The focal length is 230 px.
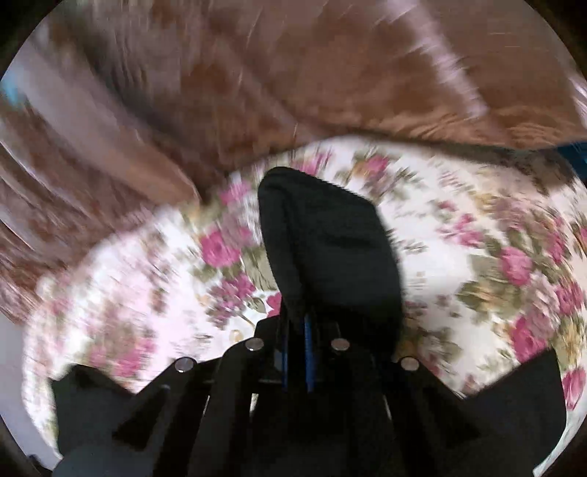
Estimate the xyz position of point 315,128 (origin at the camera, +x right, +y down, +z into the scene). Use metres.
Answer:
(0.035, -0.184, 0.316)

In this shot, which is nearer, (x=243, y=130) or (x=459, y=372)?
(x=459, y=372)

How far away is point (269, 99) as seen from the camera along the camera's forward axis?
0.813 feet

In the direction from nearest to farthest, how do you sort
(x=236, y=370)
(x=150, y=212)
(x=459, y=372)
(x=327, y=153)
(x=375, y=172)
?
(x=236, y=370) < (x=459, y=372) < (x=375, y=172) < (x=327, y=153) < (x=150, y=212)

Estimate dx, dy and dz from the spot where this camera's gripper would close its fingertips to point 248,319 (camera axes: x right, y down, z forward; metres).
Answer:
(-0.045, 0.036, 0.082)

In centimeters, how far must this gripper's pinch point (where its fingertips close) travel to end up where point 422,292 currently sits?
12.7

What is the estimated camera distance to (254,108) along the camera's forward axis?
9.80 inches

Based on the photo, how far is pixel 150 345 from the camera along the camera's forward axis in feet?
0.714

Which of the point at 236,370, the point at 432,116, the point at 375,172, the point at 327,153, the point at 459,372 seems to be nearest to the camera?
the point at 236,370

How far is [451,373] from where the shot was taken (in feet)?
0.433

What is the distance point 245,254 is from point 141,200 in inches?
11.06

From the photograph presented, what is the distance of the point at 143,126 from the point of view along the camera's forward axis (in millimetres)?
199

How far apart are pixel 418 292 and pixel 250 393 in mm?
175

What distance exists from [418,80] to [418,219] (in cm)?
15.2

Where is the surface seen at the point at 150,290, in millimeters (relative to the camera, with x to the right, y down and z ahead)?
(-195, 61, 261)

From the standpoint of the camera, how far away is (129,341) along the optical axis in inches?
8.89

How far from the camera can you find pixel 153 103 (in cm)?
19.9

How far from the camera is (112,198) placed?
0.300 meters

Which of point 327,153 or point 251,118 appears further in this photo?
point 327,153

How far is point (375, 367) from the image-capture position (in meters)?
0.066

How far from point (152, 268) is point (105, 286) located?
0.144 meters

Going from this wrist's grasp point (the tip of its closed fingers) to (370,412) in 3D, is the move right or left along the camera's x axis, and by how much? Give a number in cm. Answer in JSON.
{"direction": "right", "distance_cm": 2.1}

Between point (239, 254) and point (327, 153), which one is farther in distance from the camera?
point (327, 153)

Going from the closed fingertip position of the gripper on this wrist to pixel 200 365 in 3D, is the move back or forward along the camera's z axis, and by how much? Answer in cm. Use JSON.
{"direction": "back", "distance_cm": 5.9}

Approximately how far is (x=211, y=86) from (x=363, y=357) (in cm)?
29.0

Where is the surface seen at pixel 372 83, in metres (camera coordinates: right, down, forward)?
(0.087, -0.177, 0.186)

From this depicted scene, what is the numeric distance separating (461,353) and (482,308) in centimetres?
4.8
